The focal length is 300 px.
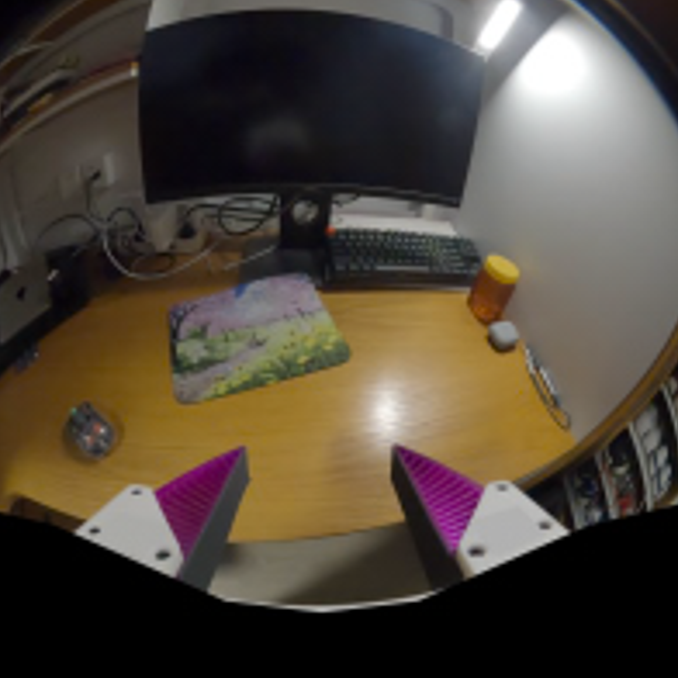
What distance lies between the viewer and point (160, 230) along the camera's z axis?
20.55 inches

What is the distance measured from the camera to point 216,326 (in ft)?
1.507

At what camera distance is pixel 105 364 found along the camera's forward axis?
377mm

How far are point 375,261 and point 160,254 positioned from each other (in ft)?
1.565

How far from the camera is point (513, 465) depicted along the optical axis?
358mm

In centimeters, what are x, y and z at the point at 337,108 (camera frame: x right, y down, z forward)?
(0.3, -33.7, 34.8)

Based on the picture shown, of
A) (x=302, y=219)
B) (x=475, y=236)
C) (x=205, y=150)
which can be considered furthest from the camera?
(x=475, y=236)

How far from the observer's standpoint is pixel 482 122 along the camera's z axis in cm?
49.6

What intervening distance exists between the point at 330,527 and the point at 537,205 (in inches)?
24.14

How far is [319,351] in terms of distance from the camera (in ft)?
1.495

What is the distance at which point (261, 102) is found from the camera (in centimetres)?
31.9

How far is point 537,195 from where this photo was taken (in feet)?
1.389

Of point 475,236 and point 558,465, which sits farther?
point 475,236

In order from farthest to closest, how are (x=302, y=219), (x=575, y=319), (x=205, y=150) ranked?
(x=302, y=219) → (x=575, y=319) → (x=205, y=150)

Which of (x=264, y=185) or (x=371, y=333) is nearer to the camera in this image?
(x=264, y=185)

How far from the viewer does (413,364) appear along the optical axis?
1.528 ft

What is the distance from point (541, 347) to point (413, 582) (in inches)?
37.87

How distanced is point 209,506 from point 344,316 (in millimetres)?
443

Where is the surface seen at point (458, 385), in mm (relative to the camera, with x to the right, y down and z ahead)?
(188, 73, 447)

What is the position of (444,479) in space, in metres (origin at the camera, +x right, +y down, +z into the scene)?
(0.046, 0.060, 0.115)

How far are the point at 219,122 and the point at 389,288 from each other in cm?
43.3

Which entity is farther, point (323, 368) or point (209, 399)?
point (323, 368)

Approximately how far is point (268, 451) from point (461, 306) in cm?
46.7
